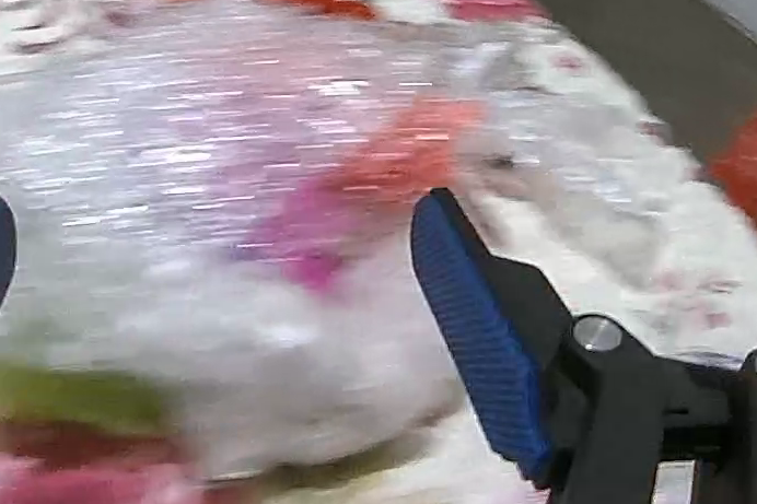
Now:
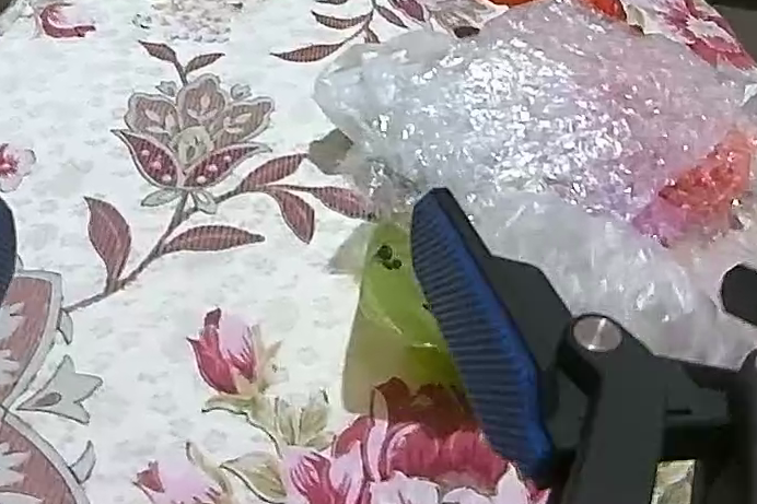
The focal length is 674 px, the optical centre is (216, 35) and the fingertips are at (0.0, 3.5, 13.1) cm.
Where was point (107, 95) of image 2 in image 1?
out of view
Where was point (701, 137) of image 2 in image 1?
[359, 129]
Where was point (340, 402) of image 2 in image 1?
out of view
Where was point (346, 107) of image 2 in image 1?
out of view
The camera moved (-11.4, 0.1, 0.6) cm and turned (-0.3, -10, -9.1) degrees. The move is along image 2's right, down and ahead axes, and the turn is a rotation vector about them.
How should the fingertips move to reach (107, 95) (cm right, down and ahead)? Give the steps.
Match in image 1: out of view, so can't triangulate
Depth: about 32.9 cm
Right of the camera = (x - centre x) * depth / focal length = (107 - 216) * 32.9 / 674 = -5.3 cm
Down from the camera = (y - centre y) * depth / focal length = (95 - 35) * 32.9 / 674 = 2.9 cm
Offset = (right, down, depth) - fingertips = (-5.3, 2.9, 32.9) - (0.0, 3.5, 13.1) = (-5.3, -0.6, 19.8) cm
Between the fingers? no
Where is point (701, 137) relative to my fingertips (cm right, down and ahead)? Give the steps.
Match in image 1: (359, 129)
Lens distortion: too large to triangulate
Depth: about 22.1 cm
Right of the camera: about 19.9 cm
Down from the camera: about 4.2 cm
Offset = (right, down, depth) - fingertips = (19.9, 4.2, 22.1) - (0.0, 3.5, 13.1) = (19.9, 0.7, 9.0) cm
Between the fingers? no
